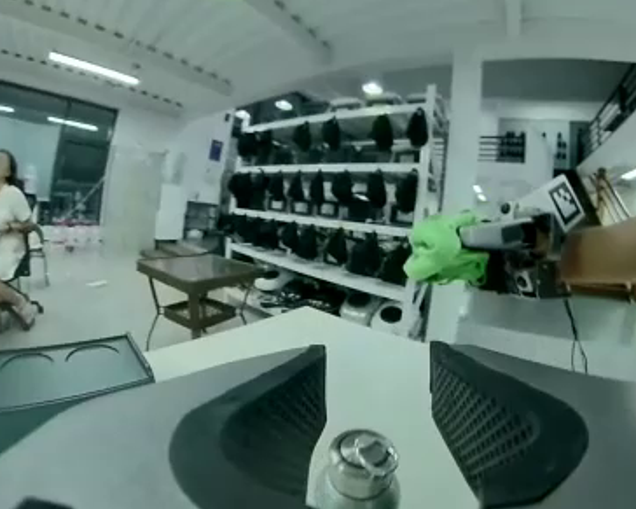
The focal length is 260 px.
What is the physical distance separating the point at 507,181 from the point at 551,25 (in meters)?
5.632

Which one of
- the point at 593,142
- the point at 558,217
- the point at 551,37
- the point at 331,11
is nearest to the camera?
the point at 558,217

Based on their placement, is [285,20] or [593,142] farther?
[593,142]

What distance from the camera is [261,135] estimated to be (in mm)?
2416

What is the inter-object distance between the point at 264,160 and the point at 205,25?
5.479ft

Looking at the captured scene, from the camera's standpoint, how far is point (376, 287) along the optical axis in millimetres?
1771

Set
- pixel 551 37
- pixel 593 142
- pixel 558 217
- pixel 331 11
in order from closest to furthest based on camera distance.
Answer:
pixel 558 217 < pixel 551 37 < pixel 331 11 < pixel 593 142

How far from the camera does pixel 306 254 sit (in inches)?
85.00

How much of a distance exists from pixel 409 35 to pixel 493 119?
6072 millimetres

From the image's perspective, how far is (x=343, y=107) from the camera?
6.660 feet

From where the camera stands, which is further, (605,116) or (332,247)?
(605,116)

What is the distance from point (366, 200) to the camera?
194.2 cm

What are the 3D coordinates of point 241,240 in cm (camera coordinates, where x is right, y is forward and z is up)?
(-76.5, 268.9, 13.1)

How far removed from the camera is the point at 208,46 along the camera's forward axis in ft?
8.545

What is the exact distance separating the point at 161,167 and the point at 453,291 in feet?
16.451

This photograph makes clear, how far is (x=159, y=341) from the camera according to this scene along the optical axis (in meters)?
2.013

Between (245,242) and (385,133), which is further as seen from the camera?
(245,242)

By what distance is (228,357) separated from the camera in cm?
55.1

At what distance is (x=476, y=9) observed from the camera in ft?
4.371

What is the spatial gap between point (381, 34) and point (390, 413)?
2.925 m

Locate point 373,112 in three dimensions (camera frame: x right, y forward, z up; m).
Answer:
(0.363, 1.672, 1.003)

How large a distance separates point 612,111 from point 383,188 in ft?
18.236

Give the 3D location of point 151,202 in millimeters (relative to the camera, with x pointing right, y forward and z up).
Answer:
(-3008, 4466, 842)
